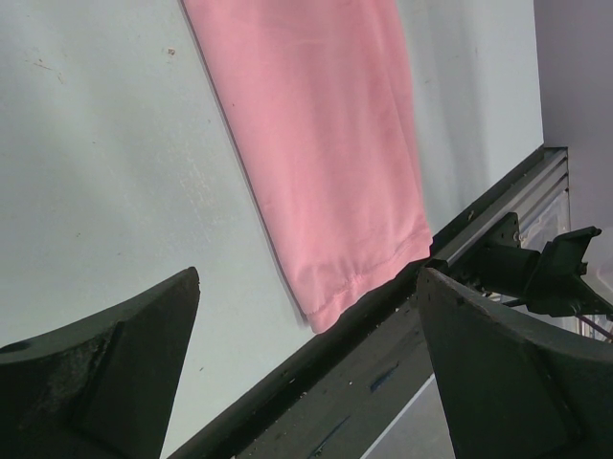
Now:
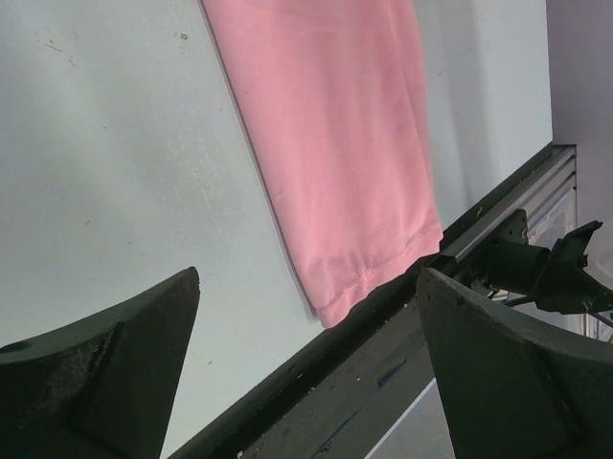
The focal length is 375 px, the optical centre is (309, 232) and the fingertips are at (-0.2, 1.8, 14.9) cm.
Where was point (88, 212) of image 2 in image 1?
[79, 225]
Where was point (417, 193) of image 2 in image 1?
[406, 199]
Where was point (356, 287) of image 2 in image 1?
[346, 293]
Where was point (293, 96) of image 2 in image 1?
[280, 107]
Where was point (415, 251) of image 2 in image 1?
[404, 257]
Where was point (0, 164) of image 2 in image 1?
out of view
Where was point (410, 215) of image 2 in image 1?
[399, 221]
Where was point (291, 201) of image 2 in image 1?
[279, 210]
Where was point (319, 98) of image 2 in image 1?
[306, 108]
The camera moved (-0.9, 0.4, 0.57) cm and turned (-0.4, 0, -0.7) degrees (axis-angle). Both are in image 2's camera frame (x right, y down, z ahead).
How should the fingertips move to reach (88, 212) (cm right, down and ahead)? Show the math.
Match in image 1: (79, 225)
Lens distortion: small
Without the rotation = (79, 225) rotated by (0.4, 0, 0.7) degrees = (79, 220)
Shift in x = 79 - 88 = -9 px, too small to triangulate
Depth by eye: about 20.5 cm
Right of the camera = (x - centre x) * depth / focal length = (88 - 309) * 20.5 / 375 = -12.1 cm
Down from the camera = (y - centre y) * depth / focal length = (212 - 232) * 20.5 / 375 = -1.1 cm
From the fingertips = (right, down, depth) - fingertips = (-12.1, -1.1, 20.5) - (-0.2, 1.8, 14.9) = (-11.9, -2.9, 5.6) cm
Between the fingers? no
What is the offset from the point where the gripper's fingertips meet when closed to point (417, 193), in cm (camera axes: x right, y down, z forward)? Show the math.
Match in image 1: (406, 199)
Lens distortion: small
Without the rotation = (406, 199) rotated by (0.4, 0, 0.7) degrees = (406, 198)
Shift in x = 406 - 417 = -11 px
Pixels from centre = 406 - 309 = 97 px
Depth = (focal length * move right - pixels from centre * move ahead) / shift = (375 * (-0.9) - 97 * 0.57) / (-11) = (-337.5 - 55.29) / (-11) = -392.79 / (-11) = 35.7 cm
Right of the camera = (x - centre x) * depth / focal length = (417 - 309) * 35.7 / 375 = 10.3 cm
Down from the camera = (y - centre y) * depth / focal length = (193 - 232) * 35.7 / 375 = -3.7 cm
From the fingertips = (right, down, depth) - fingertips = (10.3, -3.7, 35.7) - (-0.2, 1.8, 14.9) = (10.5, -5.5, 20.8) cm
Between the fingers? no
